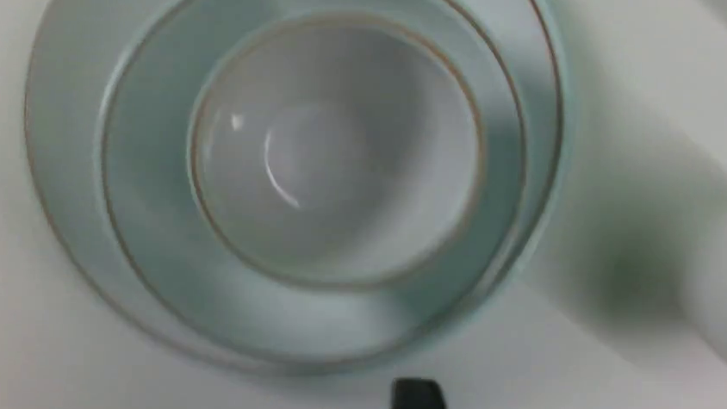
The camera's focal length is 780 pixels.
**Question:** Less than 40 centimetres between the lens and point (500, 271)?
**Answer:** Yep

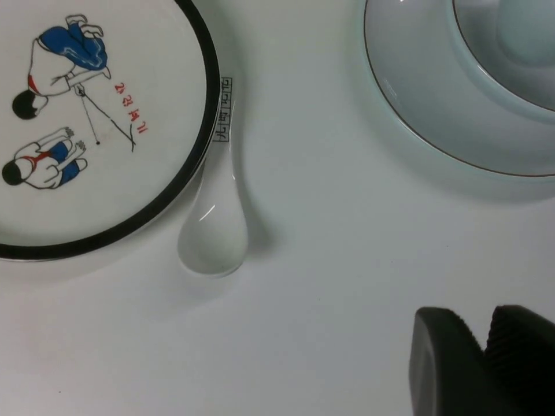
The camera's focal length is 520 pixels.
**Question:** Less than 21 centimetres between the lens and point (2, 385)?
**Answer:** Nope

